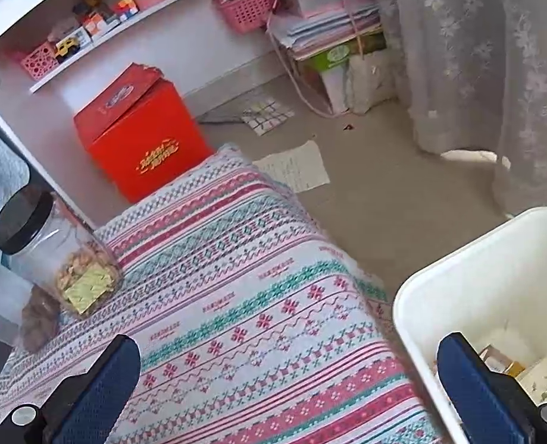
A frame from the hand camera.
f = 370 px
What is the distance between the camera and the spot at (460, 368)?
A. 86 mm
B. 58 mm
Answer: A
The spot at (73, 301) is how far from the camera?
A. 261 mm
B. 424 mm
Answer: B
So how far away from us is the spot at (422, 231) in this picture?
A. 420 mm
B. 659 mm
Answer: B
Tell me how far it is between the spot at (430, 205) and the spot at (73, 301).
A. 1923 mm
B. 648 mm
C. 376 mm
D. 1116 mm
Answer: B
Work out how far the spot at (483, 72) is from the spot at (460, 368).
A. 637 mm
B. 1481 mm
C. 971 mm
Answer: A
